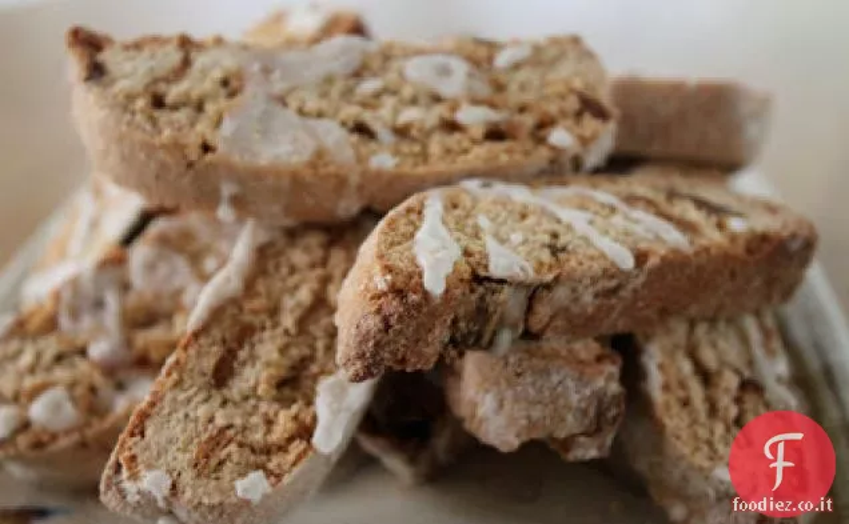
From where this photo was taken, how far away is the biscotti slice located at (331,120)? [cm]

24.5 cm

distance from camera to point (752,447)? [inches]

9.1 in

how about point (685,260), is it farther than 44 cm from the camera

no

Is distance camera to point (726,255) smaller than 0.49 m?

yes

